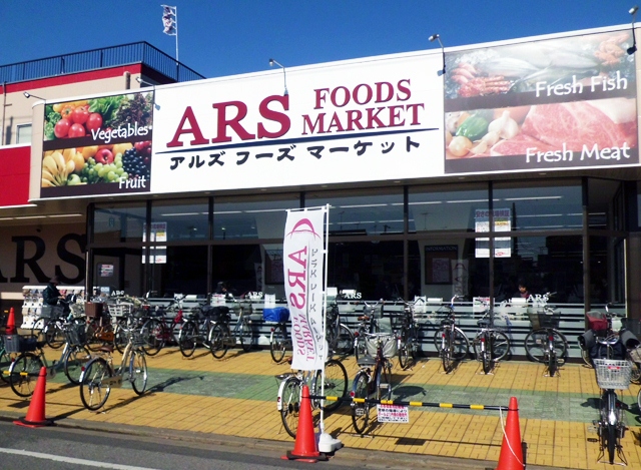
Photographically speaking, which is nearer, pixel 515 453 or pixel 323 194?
pixel 515 453

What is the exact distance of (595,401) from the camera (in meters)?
9.64

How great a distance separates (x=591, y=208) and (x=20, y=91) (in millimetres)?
18868

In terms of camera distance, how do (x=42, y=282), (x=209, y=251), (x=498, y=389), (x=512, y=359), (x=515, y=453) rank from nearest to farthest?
(x=515, y=453) < (x=498, y=389) < (x=512, y=359) < (x=209, y=251) < (x=42, y=282)

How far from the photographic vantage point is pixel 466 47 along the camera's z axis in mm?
12914

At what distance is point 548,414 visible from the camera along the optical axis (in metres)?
8.91

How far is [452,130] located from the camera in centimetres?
1293

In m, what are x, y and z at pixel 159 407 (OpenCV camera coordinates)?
(-2.49, 2.67, 9.79)

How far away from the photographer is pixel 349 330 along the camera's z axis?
45.1 feet

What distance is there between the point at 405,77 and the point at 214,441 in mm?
8606

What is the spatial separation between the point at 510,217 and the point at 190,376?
7.21 meters

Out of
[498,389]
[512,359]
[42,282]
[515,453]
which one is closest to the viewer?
[515,453]

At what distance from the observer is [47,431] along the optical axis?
334 inches

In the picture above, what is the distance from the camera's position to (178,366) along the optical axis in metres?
13.0

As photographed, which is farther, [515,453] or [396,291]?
[396,291]

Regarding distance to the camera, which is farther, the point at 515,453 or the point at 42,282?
the point at 42,282

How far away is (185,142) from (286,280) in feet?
26.8

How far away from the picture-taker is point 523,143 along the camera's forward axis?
1242cm

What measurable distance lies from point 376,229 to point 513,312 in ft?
11.3

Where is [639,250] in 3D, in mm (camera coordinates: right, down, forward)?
(6725, 317, 13328)

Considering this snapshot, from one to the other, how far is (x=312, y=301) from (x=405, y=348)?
5.07 metres

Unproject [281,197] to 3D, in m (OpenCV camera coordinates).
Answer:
(-0.93, -0.90, 15.30)

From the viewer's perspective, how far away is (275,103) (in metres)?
14.5
